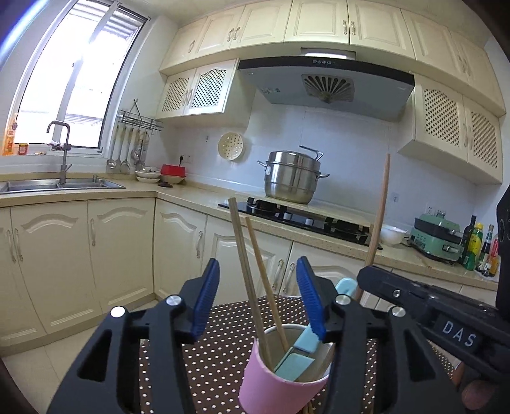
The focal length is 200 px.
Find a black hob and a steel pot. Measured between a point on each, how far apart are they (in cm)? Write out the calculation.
Black hob: at (303, 218), depth ≈ 86.3 cm
Steel pot: at (293, 177), depth ≈ 90.4 cm
Offset across the image ≈ 19.7 cm
Depth offset = 90.4 − 86.3 = 4.1 cm
Straight-line distance = √(offset across the image² + depth offset²) = √(19.7² + 4.1²) = 20.1 cm
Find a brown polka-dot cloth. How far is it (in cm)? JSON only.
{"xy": [210, 347], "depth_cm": 23.3}
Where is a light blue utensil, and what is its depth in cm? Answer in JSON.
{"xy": [300, 350], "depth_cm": 15.7}
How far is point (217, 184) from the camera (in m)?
1.514
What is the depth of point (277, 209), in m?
0.953
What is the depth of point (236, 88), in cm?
110.5
